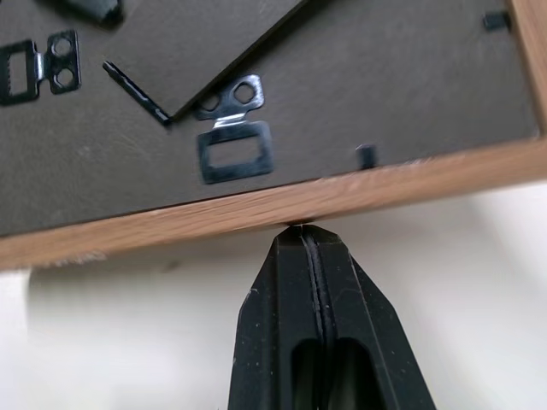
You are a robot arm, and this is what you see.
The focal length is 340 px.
Q1. Which one is more in the foreground, the surface at (46,195) or the surface at (467,114)?
A1. The surface at (467,114) is nearer the lens.

Q2. In this picture, how far from the camera is the surface at (442,122)?
A2. 8.8 cm, roughly.

Q3. Which is nearest the camera out of the surface at (273,211) and the surface at (85,45)?
A3. The closer one is the surface at (273,211).

Q4. Depth to the surface at (257,124), please.
A4. It's about 9.7 cm away.

